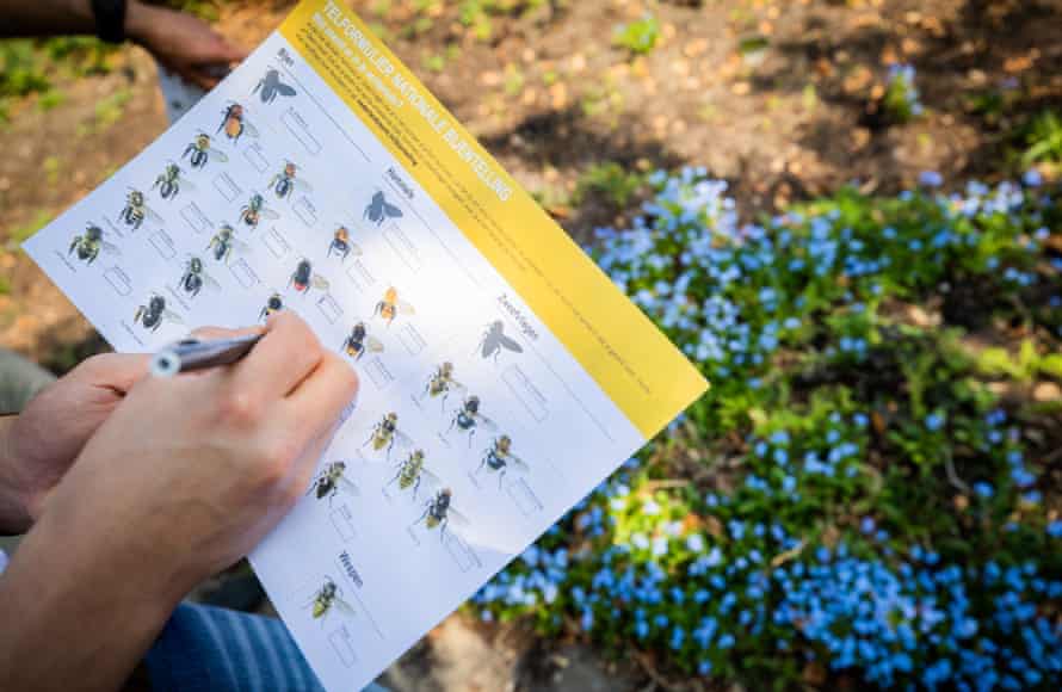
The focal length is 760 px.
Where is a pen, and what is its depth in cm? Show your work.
Location: (201, 354)
Endpoints: (150, 365), (260, 338)
Size in the image = √((260 − 150)² + (365 − 338)²) = 113 px
Physical size ≈ 4.9 cm
Depth = focal length × physical size / size in the image = 760 × 4.9 / 113 = 33.0 cm
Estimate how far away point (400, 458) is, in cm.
46.6
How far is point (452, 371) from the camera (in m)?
0.474
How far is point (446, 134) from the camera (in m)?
0.490
